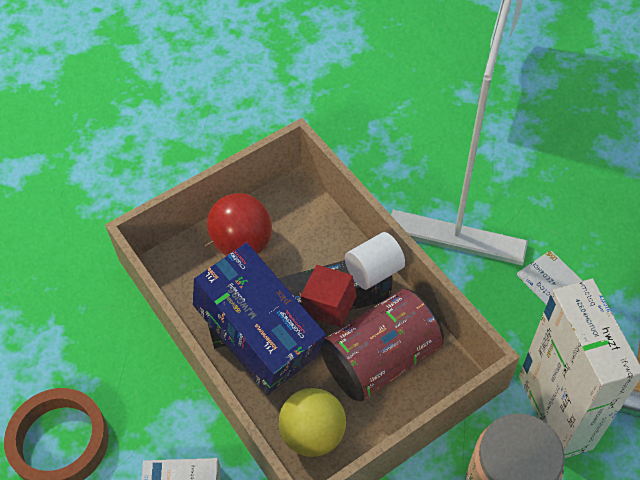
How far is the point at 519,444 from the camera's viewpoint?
80.4 centimetres

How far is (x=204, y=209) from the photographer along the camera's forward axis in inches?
41.48

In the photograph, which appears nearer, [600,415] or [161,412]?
[600,415]

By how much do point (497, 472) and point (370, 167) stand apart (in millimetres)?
443

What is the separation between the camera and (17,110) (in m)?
1.171

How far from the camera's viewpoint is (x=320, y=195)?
42.62 inches

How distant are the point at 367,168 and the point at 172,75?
0.989ft

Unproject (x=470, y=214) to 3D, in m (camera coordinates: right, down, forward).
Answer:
(0.179, -0.030, 1.066)

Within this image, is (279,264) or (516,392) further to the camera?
(279,264)

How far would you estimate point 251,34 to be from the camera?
123.8cm

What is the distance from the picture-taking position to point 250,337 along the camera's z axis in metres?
0.867

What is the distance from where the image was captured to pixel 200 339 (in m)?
0.980

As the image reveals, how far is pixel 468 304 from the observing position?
0.915 meters

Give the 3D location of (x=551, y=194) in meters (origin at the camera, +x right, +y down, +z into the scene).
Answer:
(0.278, -0.055, 1.080)

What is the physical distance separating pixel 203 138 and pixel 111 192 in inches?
5.32

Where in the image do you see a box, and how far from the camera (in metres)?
[579, 367], 0.783 metres

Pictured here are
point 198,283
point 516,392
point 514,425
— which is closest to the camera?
point 514,425

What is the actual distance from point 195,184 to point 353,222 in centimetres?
19.1
